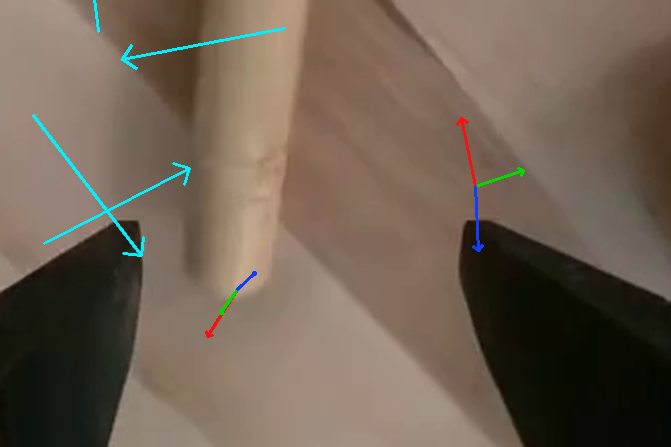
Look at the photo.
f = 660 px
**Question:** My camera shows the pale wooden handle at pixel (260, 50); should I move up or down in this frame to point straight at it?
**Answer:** Up.

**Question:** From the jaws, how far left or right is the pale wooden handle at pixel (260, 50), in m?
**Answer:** It comes to 0.009 m left.

